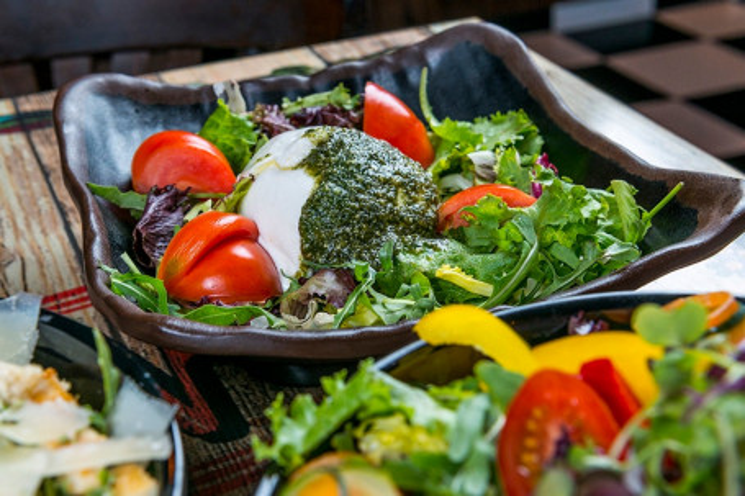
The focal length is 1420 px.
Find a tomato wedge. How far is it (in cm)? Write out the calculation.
Location: (218, 262)
Opposite edges: (164, 254), (277, 272)
Size in the image = √((277 - 164)² + (272 - 254)²) = 114 px
Real size ≈ 4.8 cm
Depth = focal length · real size / size in the image = 1420 · 4.8 / 114 = 59.8 cm
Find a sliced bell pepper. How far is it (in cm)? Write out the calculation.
Location: (609, 349)
Opposite edges: (536, 346), (649, 365)
Size in the image = √((649 - 536)² + (365 - 346)²) = 115 px
Real size ≈ 3.5 cm
Depth = focal length · real size / size in the image = 1420 · 3.5 / 115 = 43.2 cm
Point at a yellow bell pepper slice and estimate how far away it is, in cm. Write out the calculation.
Location: (478, 336)
Opposite edges: (424, 316), (537, 362)
Size in the image = √((537 - 424)² + (362 - 316)²) = 122 px
Real size ≈ 3.8 cm
Depth = focal length · real size / size in the image = 1420 · 3.8 / 122 = 44.2 cm
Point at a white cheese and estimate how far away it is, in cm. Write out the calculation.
Location: (280, 198)
Opposite edges: (280, 135), (282, 287)
Size in the image = √((282 - 280)² + (287 - 135)²) = 152 px
Real size ≈ 6.7 cm
Depth = focal length · real size / size in the image = 1420 · 6.7 / 152 = 62.6 cm
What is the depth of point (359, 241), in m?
0.61
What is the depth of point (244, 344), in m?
0.51
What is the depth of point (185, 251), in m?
0.59
